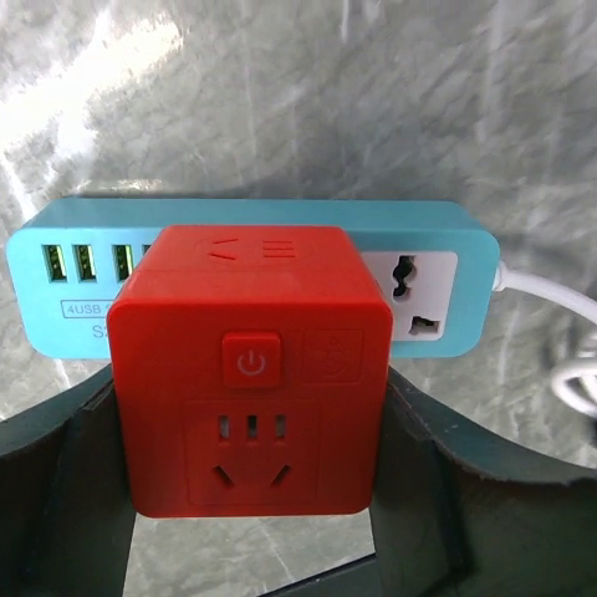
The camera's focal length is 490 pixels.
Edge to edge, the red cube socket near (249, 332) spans 6cm.
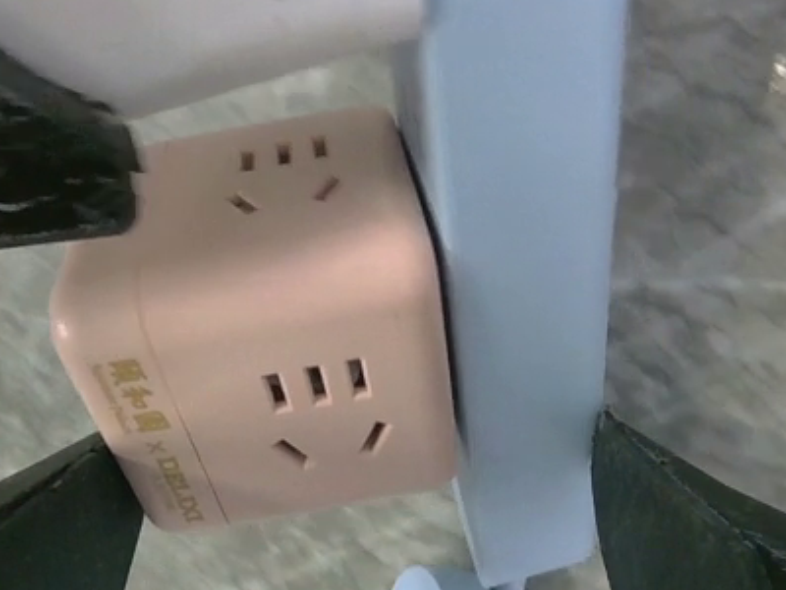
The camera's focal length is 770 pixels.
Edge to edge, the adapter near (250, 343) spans 5cm.
